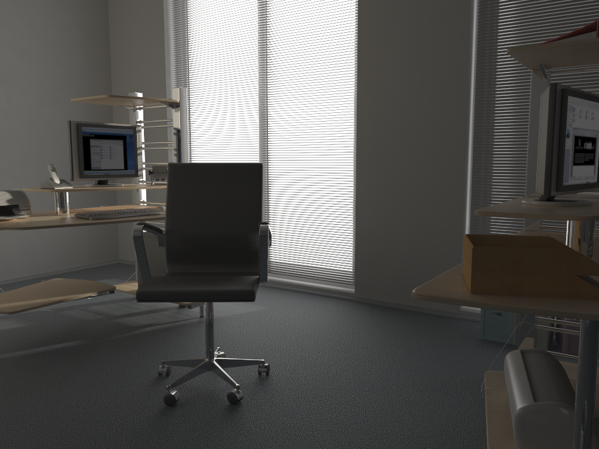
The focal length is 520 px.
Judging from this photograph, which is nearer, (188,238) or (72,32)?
(188,238)

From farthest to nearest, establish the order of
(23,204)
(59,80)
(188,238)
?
(59,80)
(23,204)
(188,238)

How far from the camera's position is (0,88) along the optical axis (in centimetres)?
439

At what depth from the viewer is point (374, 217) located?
3795 mm

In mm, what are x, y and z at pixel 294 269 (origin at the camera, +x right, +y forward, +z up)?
(-43, 4440, -388)

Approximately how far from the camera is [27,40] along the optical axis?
454 centimetres

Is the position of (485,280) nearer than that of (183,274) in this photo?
Yes

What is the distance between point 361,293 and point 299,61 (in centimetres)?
189

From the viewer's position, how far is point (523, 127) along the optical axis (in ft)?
10.6

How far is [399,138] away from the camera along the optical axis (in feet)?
11.9

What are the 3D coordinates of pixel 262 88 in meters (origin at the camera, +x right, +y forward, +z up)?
(-0.32, 4.44, 1.16)

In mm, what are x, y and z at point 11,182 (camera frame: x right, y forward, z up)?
(-2505, 4510, 369)

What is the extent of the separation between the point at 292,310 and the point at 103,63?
10.8 ft

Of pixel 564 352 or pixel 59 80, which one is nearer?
pixel 564 352

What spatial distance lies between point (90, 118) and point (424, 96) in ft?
10.9

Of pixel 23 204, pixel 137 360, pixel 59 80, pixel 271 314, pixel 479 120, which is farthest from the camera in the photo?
pixel 59 80

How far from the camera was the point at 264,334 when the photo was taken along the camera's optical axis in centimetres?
319

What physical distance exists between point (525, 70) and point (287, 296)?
90.4 inches

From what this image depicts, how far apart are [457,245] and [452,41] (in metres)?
1.33

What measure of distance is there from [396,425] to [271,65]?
3221 mm

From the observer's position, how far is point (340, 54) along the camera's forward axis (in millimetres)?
4020

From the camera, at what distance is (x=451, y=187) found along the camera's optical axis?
11.3 feet

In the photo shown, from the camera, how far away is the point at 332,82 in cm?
408
